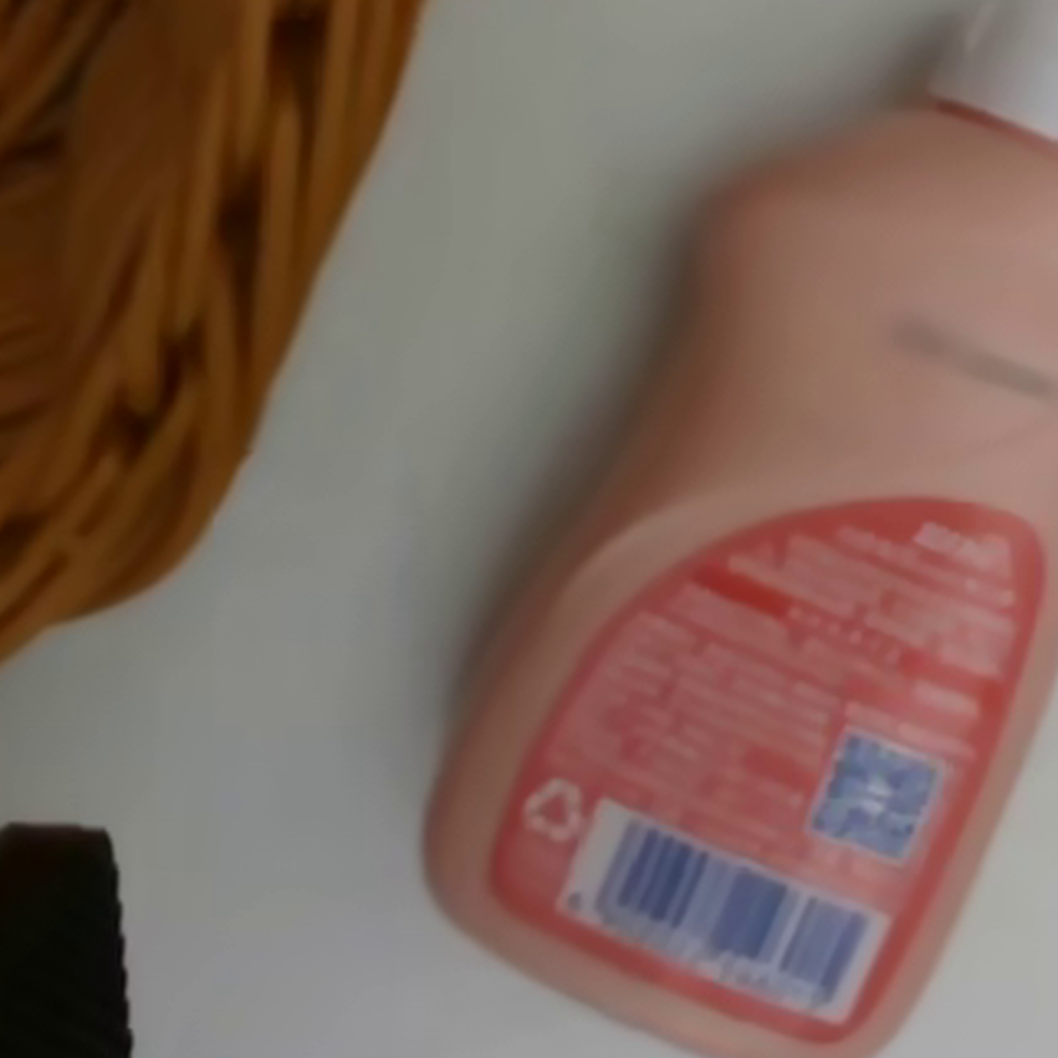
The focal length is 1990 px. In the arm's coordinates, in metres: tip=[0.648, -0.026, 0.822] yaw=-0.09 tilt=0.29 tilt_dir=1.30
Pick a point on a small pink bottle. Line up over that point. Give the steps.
Small pink bottle: at (849, 599)
Spot straight below the gripper: (655, 666)
Gap right in the image: about 0.017 m
Gap up in the image: about 0.007 m
Image right, in the arm's axes = (cos(yaw), sin(yaw)) = (cos(-0.09), sin(-0.09)) = (0.996, -0.090)
Image up, in the arm's axes = (-sin(yaw), cos(yaw)) = (0.090, 0.996)
Move = gap right * image right + gap up * image up = 0.017 * (0.996, -0.090) + 0.007 * (0.090, 0.996) = (0.018, 0.005) m
New position = tip + move = (0.648, -0.026) + (0.018, 0.005) = (0.666, -0.021) m
Length of the move = sqrt(0.018^2 + 0.005^2) = 0.019 m
Lined up before moving (within 0.02 m)? 0.019 < 0.02, so yes
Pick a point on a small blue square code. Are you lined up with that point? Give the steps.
Small blue square code: at (872, 780)
Spot straight below the gripper: (655, 666)
Gap right in the image: about 0.020 m
Gap up in the image: about -0.010 m
Image right, in the arm's axes = (cos(yaw), sin(yaw)) = (cos(-0.09), sin(-0.09)) = (0.996, -0.090)
Image up, in the arm's axes = (-sin(yaw), cos(yaw)) = (0.090, 0.996)
Move = gap right * image right + gap up * image up = 0.020 * (0.996, -0.090) + (-0.010) * (0.090, 0.996) = (0.019, -0.012) m
New position = tip + move = (0.648, -0.026) + (0.019, -0.012) = (0.667, -0.038) m
Length of the move = sqrt(0.019^2 + (-0.012)^2) = 0.022 m
Lined up (within 0.02 m)? 0.022 >= 0.02, so no
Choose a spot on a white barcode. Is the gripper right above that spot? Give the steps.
White barcode: at (731, 901)
Spot straight below the gripper: (655, 666)
Gap right in the image: about 0.007 m
Gap up in the image: about -0.021 m
Image right, in the arm's axes = (cos(yaw), sin(yaw)) = (cos(-0.09), sin(-0.09)) = (0.996, -0.090)
Image up, in the arm's axes = (-sin(yaw), cos(yaw)) = (0.090, 0.996)
Move = gap right * image right + gap up * image up = 0.007 * (0.996, -0.090) + (-0.021) * (0.090, 0.996) = (0.005, -0.022) m
New position = tip + move = (0.648, -0.026) + (0.005, -0.022) = (0.653, -0.048) m
Length of the move = sqrt(0.005^2 + (-0.022)^2) = 0.023 m
Lined up (within 0.02 m)? 0.023 >= 0.02, so no
